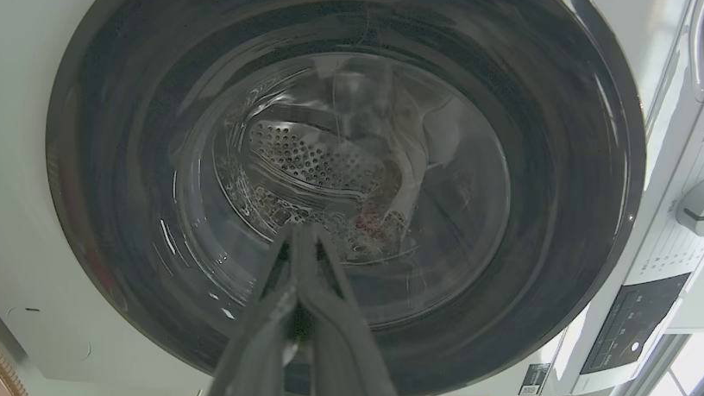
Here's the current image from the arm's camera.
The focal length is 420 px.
[request] Is the surface at [656, 314] nearer to the camera than the surface at [175, 373], or the other way round? Tell me briefly.
[reply] the surface at [656, 314]
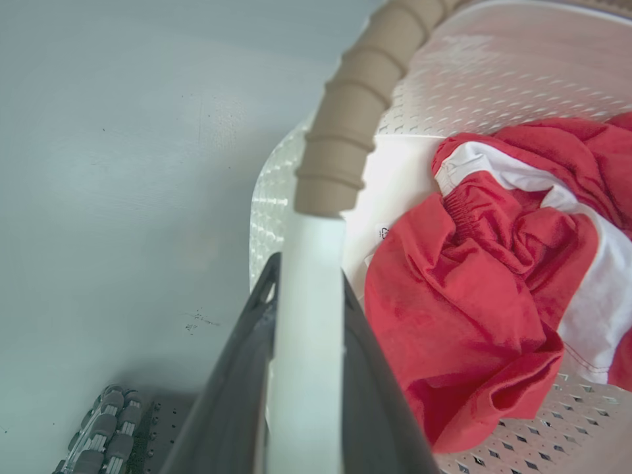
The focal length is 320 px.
[request] Is the surface at [256, 157] nearer to the camera than the surface at [565, 91], or the other way round? Tell me briefly.
[reply] the surface at [565, 91]
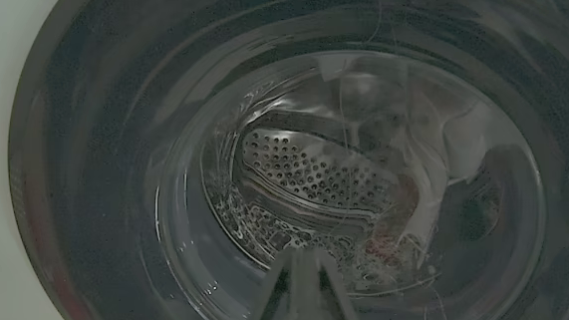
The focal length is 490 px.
[request] Is the surface at [356, 17] nearer to the camera than the surface at [377, 173], or the other way round? Tell me briefly.
[reply] the surface at [356, 17]
